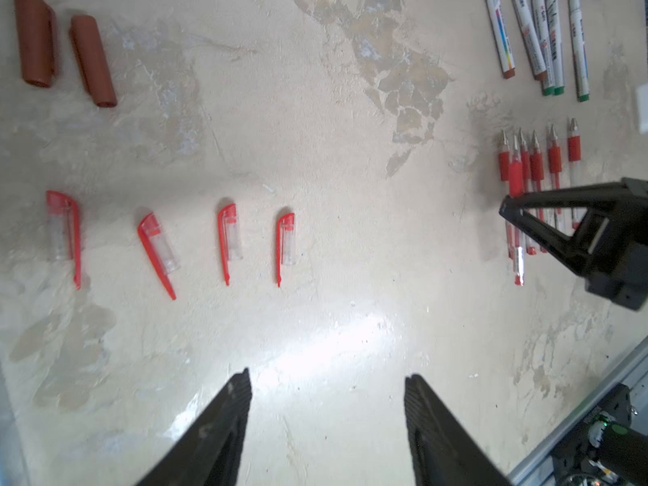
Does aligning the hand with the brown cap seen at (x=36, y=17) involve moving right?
no
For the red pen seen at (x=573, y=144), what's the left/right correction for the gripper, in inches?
12.2 inches to the right
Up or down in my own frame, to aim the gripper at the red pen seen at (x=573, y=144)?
up
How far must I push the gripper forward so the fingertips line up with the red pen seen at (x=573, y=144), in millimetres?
294 millimetres
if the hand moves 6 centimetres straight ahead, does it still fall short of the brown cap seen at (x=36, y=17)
yes
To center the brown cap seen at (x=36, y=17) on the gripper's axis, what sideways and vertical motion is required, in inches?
6.0 inches to the left, 4.7 inches up
